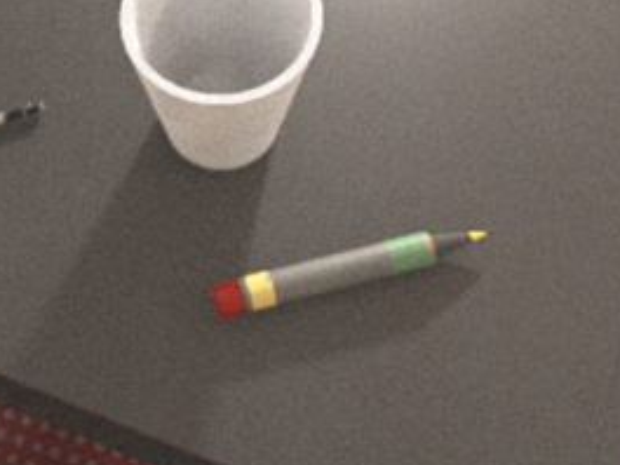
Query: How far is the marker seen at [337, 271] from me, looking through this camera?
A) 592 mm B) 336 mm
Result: B
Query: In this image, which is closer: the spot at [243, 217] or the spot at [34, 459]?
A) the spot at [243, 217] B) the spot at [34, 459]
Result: A
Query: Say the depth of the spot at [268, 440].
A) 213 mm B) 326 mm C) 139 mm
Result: B
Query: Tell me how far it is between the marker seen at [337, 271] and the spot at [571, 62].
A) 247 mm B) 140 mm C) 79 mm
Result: B
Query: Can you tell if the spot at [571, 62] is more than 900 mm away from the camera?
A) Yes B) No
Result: B
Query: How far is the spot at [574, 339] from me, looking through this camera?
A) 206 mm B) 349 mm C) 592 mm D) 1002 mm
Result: B
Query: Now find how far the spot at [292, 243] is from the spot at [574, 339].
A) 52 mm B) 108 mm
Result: B
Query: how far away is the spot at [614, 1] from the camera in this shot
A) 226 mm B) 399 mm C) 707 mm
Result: B
